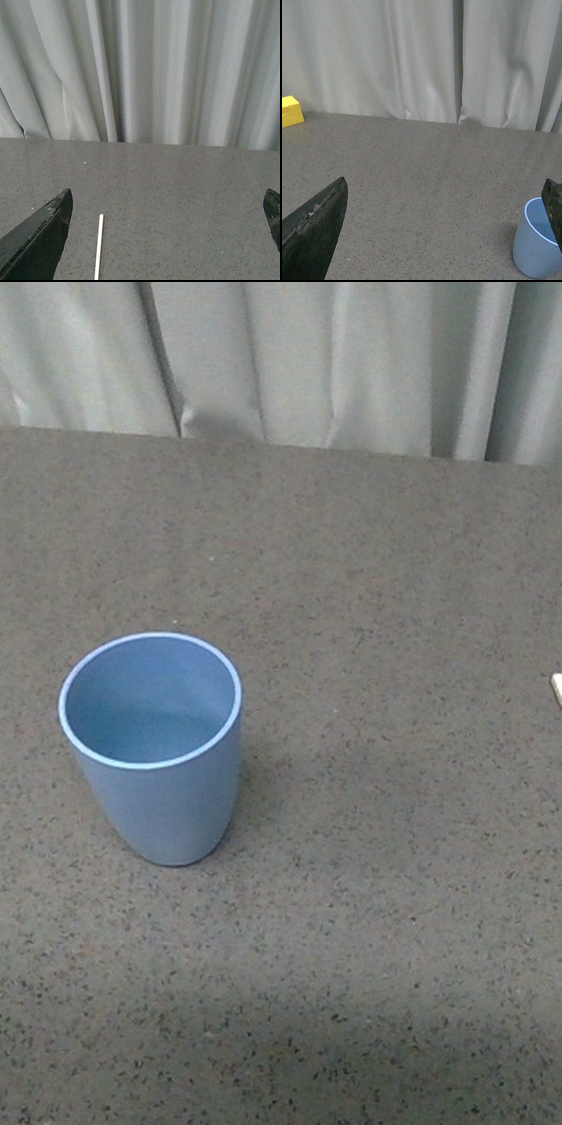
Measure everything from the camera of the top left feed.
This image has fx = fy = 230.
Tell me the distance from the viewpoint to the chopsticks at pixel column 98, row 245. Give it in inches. 15.5 inches
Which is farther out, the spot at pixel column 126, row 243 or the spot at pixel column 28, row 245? The spot at pixel column 126, row 243
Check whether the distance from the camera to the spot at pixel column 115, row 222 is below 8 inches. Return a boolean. False
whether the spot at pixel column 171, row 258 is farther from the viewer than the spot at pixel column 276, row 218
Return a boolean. True
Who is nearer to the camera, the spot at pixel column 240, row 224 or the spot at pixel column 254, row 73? The spot at pixel column 240, row 224
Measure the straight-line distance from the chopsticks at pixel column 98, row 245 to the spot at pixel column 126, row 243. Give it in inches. 1.9 inches
